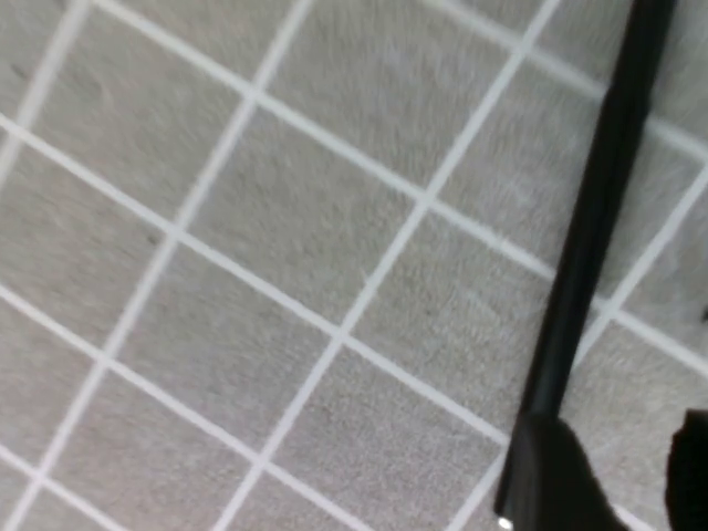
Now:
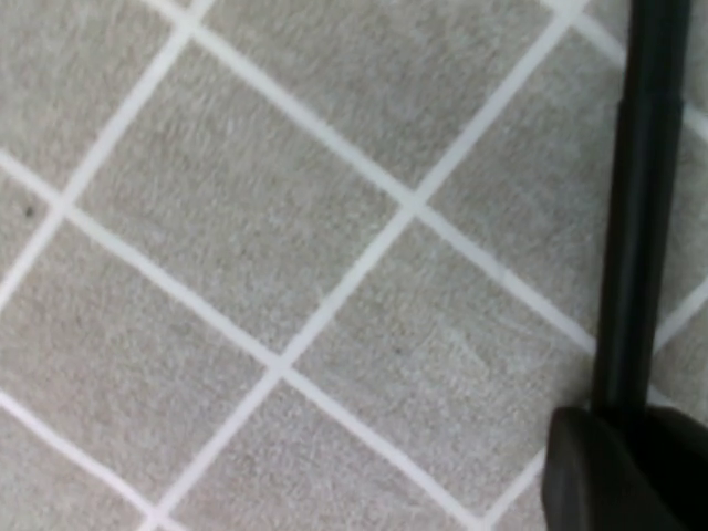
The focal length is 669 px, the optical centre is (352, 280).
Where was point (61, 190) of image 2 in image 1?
[174, 222]
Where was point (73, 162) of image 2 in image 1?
[181, 200]
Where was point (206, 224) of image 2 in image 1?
[277, 233]
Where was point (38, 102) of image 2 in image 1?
[154, 161]
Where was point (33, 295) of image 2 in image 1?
[158, 300]
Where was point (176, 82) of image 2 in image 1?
[248, 135]
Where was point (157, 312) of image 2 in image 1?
[248, 303]
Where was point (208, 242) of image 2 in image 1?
[280, 247]
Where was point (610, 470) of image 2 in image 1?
on the gripper
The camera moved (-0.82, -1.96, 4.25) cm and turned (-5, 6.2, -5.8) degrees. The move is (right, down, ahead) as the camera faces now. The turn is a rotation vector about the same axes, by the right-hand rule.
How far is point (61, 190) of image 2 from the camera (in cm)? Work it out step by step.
Match in image 1: (174, 222)
Lens distortion: small
Without the rotation = (174, 222) rotated by (5, -6.2, 5.8) degrees = (101, 137)
Disparity in y = 137 − 190 = -53 px
Pixels from centre = 137 − 280 = -143 px
Depth = (focal length × move down − pixels from centre × move ahead) / disparity = (669 × (-1.96) − (-143) × 4.25) / (-53) = (-1311.24 − (-607.75)) / (-53) = -703.49 / (-53) = 13.3 cm
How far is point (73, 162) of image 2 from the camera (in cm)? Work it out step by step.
Match in image 1: (181, 200)
Lens distortion: small
Without the rotation = (181, 200) rotated by (5, -6.2, 5.8) degrees = (111, 115)
Disparity in y = 115 − 162 = -47 px
Pixels from centre = 115 − 280 = -165 px
Depth = (focal length × move down − pixels from centre × move ahead) / disparity = (669 × (-1.96) − (-165) × 4.25) / (-47) = (-1311.24 − (-701.25)) / (-47) = -609.99 / (-47) = 13.0 cm
